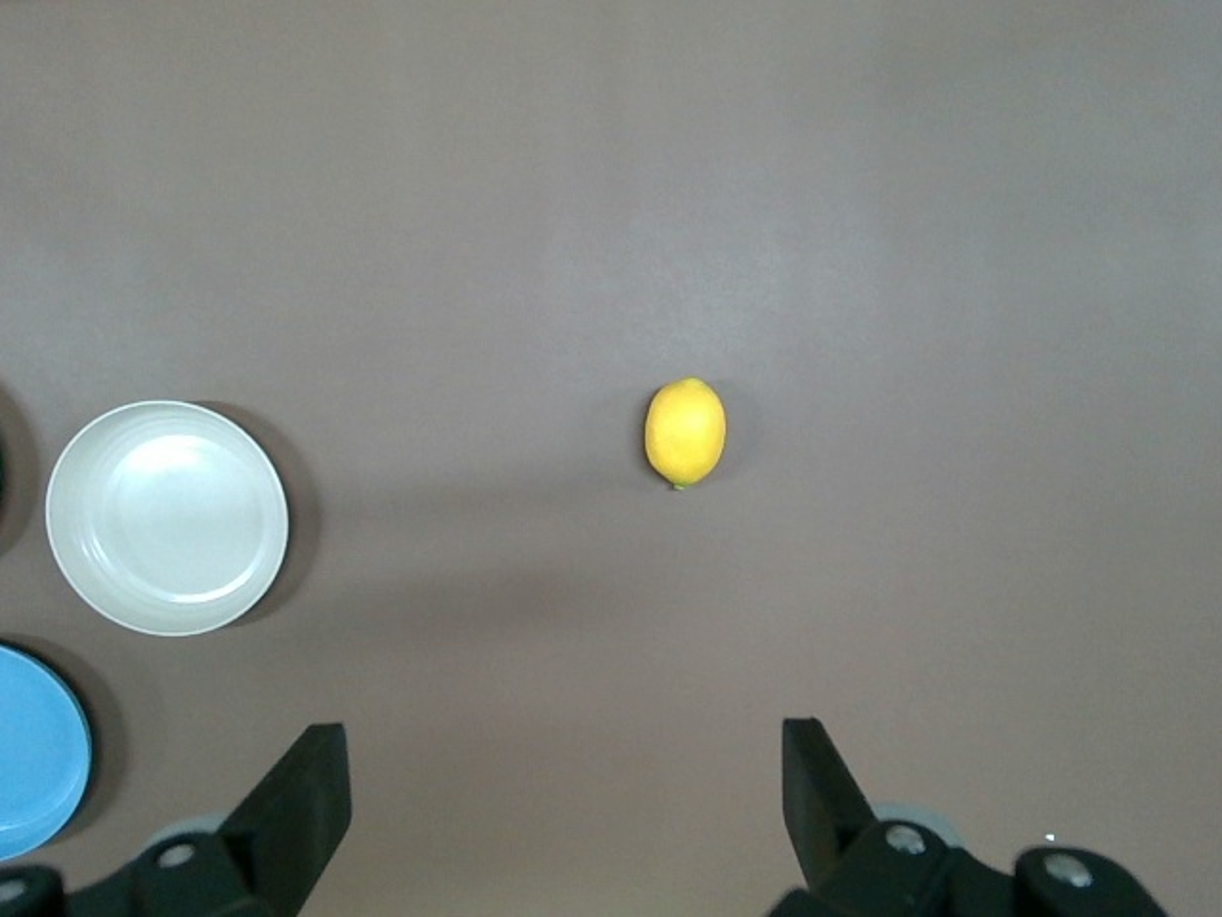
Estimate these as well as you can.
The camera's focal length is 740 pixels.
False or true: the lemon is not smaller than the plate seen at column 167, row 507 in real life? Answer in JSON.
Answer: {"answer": "false"}
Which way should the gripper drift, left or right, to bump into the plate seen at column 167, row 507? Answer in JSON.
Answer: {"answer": "left"}
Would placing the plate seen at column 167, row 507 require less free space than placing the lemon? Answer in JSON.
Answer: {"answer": "no"}
